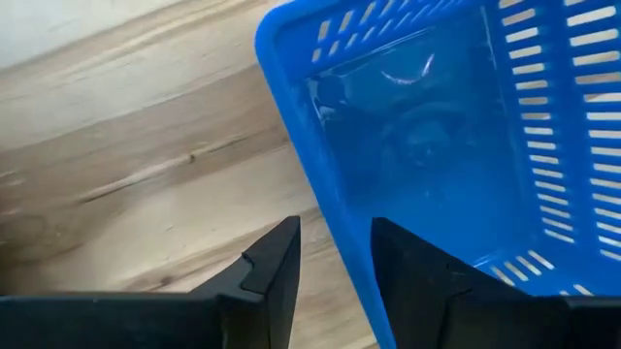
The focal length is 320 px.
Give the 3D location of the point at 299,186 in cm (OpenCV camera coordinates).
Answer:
(-0.7, 0.4, 15.4)

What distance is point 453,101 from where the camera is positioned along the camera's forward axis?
14.7 centimetres

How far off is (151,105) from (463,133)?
14.4 centimetres

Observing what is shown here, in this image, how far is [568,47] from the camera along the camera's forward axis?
119 mm

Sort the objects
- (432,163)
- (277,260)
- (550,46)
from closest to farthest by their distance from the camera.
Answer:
(277,260)
(550,46)
(432,163)

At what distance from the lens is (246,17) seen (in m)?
0.131

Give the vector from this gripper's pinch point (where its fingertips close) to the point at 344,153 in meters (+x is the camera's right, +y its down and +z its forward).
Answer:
(0.005, -0.030, 0.037)

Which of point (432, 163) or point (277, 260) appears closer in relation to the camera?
point (277, 260)

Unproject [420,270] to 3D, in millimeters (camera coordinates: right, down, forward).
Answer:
(24, 21, 69)

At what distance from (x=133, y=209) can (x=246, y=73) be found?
0.083m

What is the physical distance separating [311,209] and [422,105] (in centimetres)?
7.2

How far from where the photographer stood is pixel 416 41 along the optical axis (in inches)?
5.43

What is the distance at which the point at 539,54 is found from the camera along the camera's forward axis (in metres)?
0.130

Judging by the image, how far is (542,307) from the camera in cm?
3.9

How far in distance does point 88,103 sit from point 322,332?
16.3 centimetres

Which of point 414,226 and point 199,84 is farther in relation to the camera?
point 414,226

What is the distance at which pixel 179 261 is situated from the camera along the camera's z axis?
0.156 metres

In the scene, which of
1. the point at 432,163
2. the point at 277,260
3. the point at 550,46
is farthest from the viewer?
the point at 432,163

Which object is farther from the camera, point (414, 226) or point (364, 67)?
point (414, 226)

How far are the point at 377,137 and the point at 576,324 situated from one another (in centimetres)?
11.7

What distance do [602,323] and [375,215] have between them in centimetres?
12.2

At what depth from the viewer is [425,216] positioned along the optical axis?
0.162 m

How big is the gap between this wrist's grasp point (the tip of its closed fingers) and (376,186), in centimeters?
5.1

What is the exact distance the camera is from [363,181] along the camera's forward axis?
152mm

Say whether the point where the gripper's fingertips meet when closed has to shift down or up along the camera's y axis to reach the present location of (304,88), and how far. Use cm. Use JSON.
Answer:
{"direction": "up", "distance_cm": 5.8}

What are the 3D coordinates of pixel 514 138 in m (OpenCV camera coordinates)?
(0.100, -0.019, 0.154)

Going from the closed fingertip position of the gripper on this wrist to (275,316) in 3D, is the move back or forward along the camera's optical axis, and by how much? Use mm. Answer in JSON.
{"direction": "back", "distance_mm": 47}
